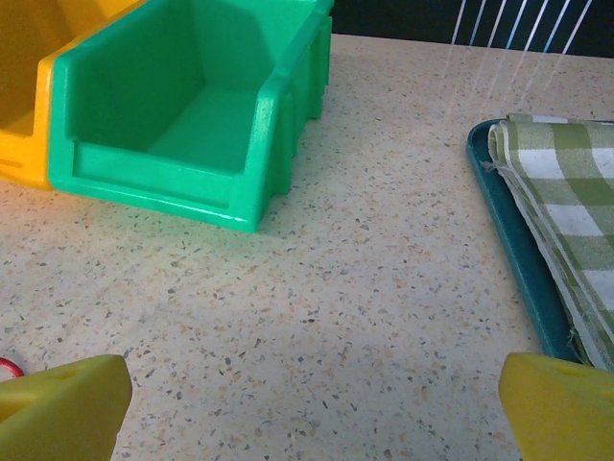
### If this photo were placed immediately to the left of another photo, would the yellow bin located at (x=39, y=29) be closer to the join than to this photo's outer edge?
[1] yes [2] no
2

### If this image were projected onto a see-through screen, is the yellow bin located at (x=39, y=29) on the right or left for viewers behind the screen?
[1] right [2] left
1

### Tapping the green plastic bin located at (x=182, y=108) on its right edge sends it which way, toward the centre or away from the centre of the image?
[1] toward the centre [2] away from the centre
2

